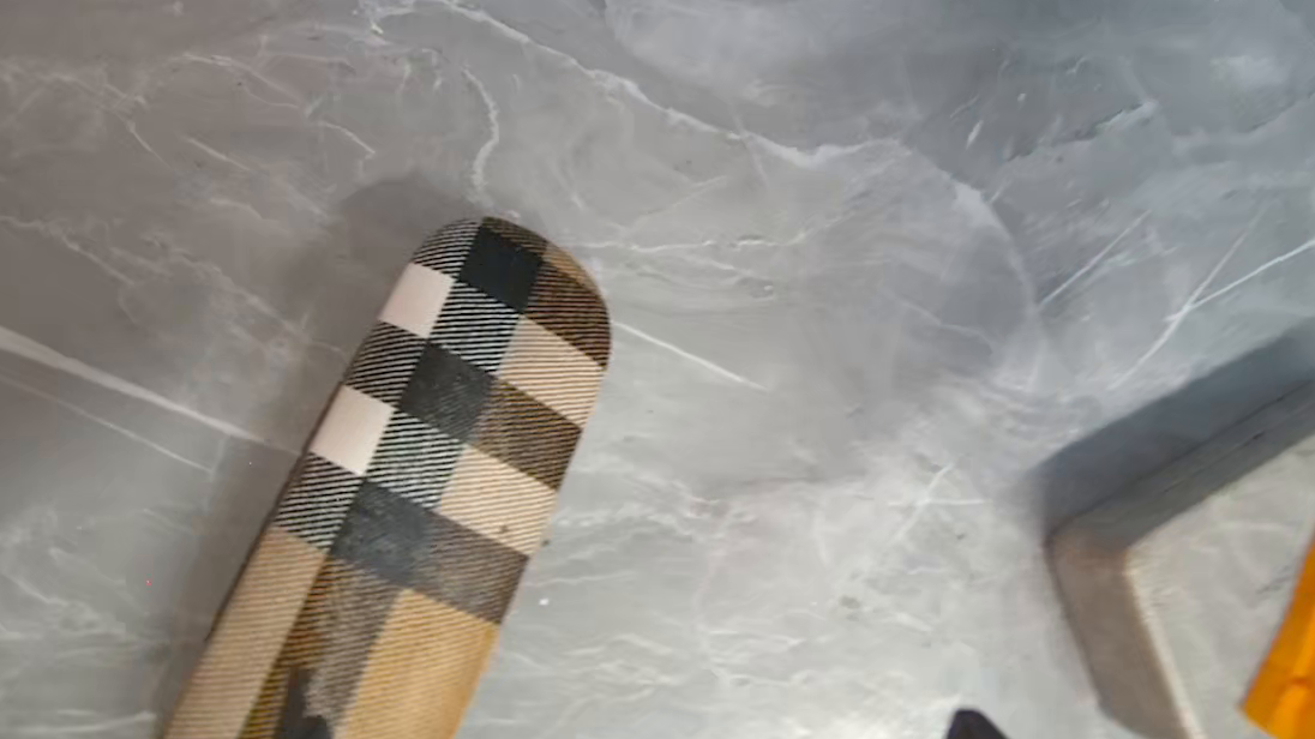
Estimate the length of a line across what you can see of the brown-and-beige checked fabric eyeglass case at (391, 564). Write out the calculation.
Physical size ≈ 5.8 cm
Edges: (274, 510), (502, 617)
Size in pixels = √((502 − 274)² + (617 − 510)²) = 252 px
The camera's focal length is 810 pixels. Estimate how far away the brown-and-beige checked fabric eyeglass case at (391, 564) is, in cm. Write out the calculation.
Distance from the camera = focal length × physical size ÷ size in pixels = 810 × 5.8 ÷ 252 = 18.6 cm
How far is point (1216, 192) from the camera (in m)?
0.333
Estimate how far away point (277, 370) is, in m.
0.223
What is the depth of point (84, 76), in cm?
22.3
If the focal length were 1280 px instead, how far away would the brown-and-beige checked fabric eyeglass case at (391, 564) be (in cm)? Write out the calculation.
Distance from the camera = focal length × physical size ÷ size in pixels = 1280 × 5.8 ÷ 252 = 29.5 cm
